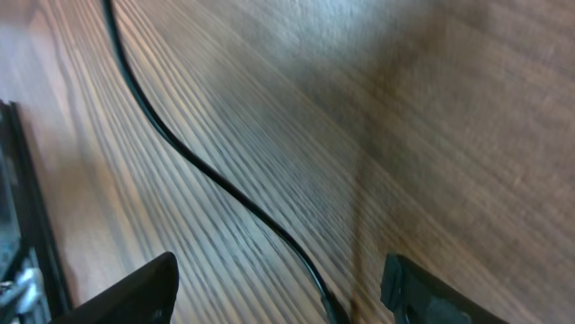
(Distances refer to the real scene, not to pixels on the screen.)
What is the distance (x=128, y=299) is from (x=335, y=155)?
0.10m

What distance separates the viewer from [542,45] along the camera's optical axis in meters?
0.10

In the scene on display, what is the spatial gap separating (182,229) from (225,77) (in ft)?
0.34

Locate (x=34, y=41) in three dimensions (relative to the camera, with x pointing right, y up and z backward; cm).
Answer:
(-33.8, 16.1, -39.0)

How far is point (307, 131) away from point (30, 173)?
0.36 meters

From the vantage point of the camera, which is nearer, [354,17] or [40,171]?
[354,17]

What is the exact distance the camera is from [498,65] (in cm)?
11.0

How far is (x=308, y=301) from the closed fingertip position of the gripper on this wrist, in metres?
0.06

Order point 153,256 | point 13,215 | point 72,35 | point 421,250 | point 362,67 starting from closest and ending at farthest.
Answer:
point 421,250, point 362,67, point 153,256, point 13,215, point 72,35

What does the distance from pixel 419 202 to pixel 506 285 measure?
0.04m

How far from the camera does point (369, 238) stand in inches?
5.05

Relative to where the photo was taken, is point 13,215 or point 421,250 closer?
point 421,250

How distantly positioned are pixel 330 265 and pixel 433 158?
0.07 metres

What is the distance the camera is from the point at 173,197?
0.20m

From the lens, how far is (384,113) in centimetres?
13.1

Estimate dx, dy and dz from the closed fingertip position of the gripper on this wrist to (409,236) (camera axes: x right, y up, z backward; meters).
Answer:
(0.052, 0.004, -0.025)

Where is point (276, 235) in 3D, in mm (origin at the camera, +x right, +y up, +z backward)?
(-4, -39, -154)

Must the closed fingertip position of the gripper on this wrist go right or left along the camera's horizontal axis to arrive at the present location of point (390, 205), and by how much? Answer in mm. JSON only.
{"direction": "right", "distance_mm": 46}

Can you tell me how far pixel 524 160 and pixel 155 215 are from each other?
0.694 feet

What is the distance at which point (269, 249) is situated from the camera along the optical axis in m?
0.15

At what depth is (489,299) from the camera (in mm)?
104

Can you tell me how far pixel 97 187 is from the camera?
0.845ft

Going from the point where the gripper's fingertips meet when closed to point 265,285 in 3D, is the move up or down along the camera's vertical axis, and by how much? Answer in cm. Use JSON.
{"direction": "down", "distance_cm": 3.1}

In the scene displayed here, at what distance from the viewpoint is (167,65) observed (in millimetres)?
222

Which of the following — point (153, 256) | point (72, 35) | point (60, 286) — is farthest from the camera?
point (72, 35)

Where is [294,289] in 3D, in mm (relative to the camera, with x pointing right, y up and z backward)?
(5, -64, -144)
